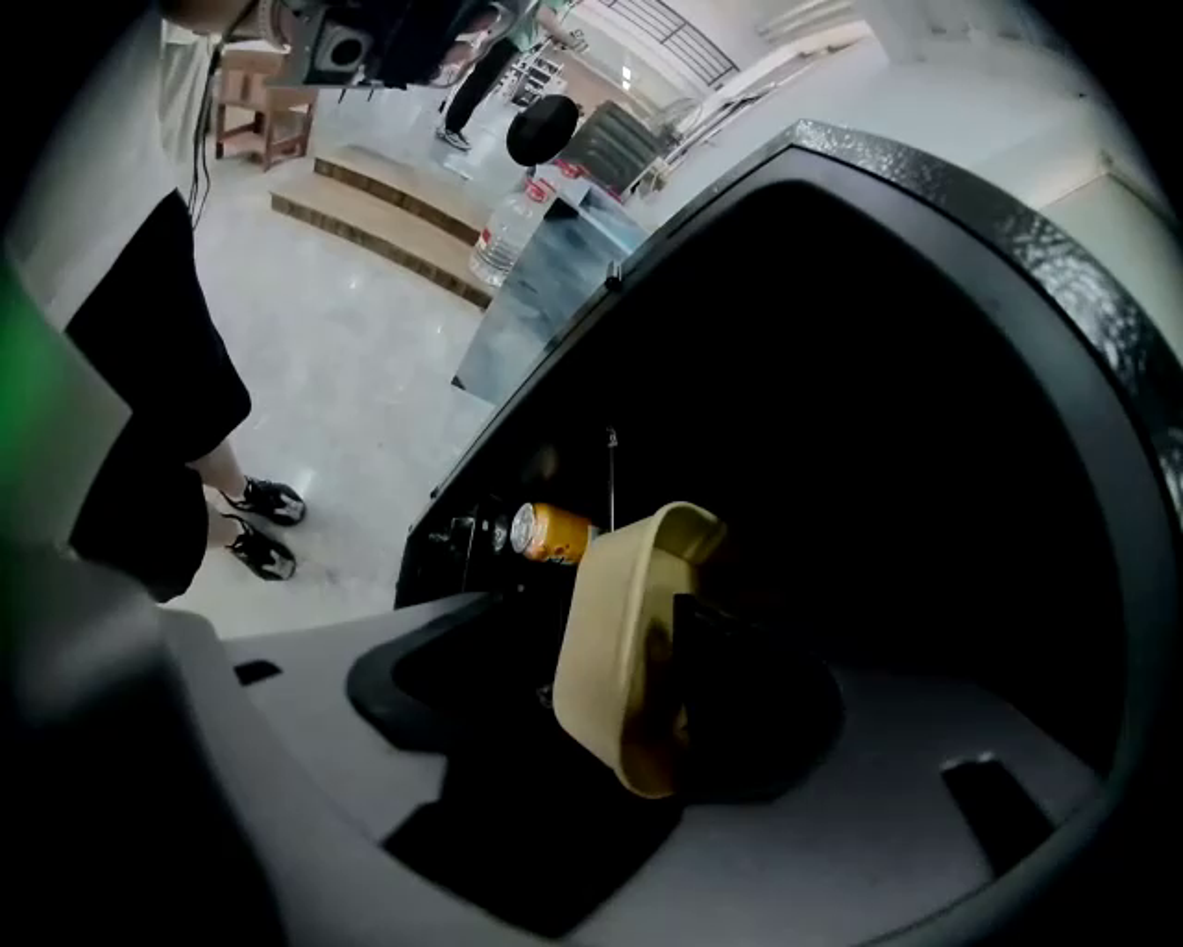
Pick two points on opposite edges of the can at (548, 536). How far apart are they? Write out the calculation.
Real size ≈ 5.8 cm
Opposite edges: (542, 560), (556, 507)
Size in the image = √((556 - 542)² + (560 - 507)²) = 55 px
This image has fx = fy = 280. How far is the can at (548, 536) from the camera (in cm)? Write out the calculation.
Depth = focal length × real size / size in the image = 280 × 5.8 / 55 = 29.5 cm
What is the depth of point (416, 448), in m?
0.877
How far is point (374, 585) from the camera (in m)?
0.660
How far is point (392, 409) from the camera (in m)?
0.863
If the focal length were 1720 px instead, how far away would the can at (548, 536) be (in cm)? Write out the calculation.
Depth = focal length × real size / size in the image = 1720 × 5.8 / 55 = 181.4 cm
